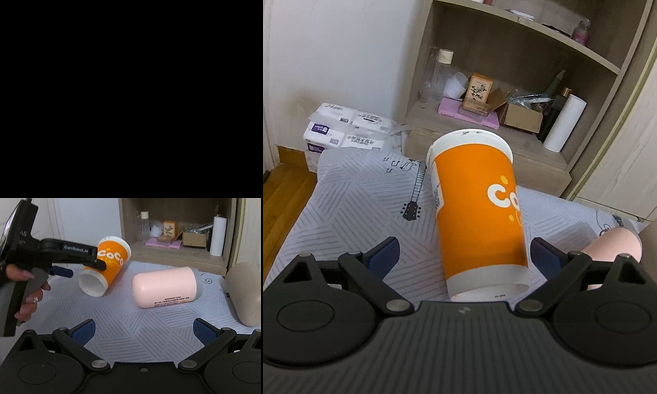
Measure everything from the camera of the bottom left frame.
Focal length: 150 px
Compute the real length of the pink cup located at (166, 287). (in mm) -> My estimate is 120 millimetres.
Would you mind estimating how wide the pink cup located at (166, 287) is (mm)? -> It's about 60 millimetres across.
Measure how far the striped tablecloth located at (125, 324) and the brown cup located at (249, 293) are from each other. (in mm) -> It comes to 206 millimetres.
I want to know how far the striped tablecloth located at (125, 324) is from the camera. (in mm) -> 240 millimetres from the camera.
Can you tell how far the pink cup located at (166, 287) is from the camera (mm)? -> The pink cup located at (166, 287) sits about 242 millimetres away.
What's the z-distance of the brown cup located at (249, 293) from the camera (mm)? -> About 195 millimetres from the camera.
